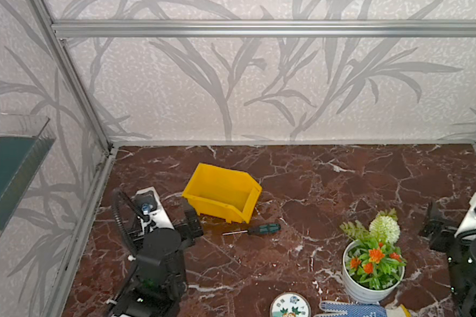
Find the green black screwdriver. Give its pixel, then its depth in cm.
(265, 229), 101.6 cm
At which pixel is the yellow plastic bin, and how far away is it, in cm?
(230, 194), 106.8 cm
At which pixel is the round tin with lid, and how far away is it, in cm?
(290, 312), 81.1 cm
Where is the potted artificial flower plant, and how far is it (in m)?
(374, 268), 0.775 m
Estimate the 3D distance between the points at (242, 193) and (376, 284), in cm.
42.6
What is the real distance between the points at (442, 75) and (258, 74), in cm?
51.1
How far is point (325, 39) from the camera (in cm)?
101.8
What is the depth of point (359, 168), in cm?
118.3
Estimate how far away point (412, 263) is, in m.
0.977
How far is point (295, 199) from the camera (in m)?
1.102
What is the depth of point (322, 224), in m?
1.052
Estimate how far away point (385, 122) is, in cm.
122.6
